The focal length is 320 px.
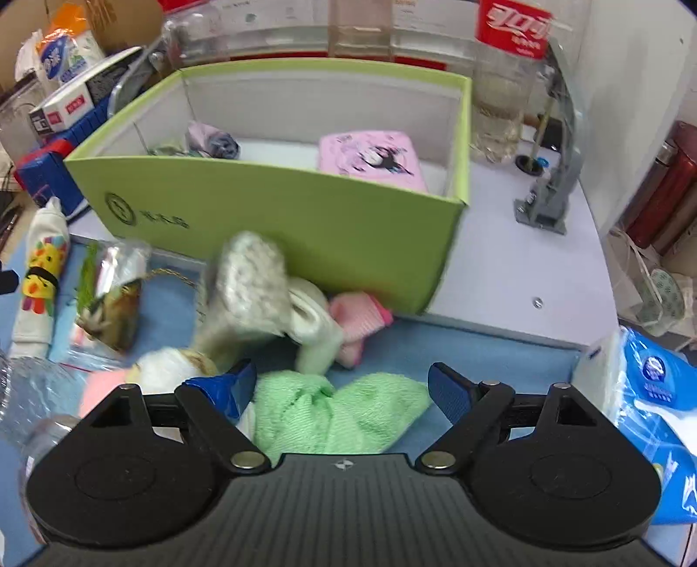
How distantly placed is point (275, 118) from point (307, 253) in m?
0.182

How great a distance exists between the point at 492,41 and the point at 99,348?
39.1 centimetres

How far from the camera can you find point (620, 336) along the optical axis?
0.132 metres

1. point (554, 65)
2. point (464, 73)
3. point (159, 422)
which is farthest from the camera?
point (464, 73)

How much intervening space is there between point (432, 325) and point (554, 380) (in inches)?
3.65

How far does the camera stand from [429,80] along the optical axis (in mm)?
208

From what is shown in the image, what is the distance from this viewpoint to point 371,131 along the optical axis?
0.239 m

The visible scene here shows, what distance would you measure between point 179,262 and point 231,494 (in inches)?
8.72

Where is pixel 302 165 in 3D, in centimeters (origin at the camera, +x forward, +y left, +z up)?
(27.6, 3.9, 10.8)

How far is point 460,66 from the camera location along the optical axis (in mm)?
253

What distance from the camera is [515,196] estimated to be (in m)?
0.252

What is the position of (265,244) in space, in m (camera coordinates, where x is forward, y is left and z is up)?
(0.156, 0.039, 0.021)

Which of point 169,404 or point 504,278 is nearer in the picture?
point 169,404

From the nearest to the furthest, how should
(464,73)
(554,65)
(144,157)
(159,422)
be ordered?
(159,422)
(144,157)
(554,65)
(464,73)

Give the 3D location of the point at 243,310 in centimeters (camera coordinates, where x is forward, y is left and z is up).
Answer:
(12.9, 4.2, -1.0)

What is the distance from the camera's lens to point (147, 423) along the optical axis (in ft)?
0.211

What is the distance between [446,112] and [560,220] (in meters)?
0.127

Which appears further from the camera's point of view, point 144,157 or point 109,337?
point 109,337

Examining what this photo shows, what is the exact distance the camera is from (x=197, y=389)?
8.6cm

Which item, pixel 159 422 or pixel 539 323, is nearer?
pixel 159 422

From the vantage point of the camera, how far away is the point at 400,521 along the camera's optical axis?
0.133ft

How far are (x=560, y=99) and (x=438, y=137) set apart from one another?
11.2 cm

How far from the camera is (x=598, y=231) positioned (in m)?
0.232
